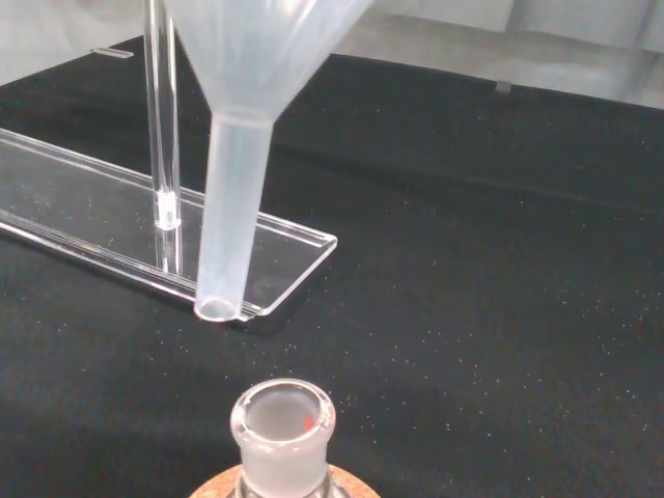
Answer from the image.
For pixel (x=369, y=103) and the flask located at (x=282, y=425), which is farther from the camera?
pixel (x=369, y=103)
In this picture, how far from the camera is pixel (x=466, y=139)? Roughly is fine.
619 millimetres
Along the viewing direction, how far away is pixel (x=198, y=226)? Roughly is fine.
413 millimetres
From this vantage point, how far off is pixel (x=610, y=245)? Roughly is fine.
458 millimetres
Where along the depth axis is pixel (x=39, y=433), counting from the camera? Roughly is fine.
267 millimetres
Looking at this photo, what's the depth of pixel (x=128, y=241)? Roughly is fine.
390 millimetres
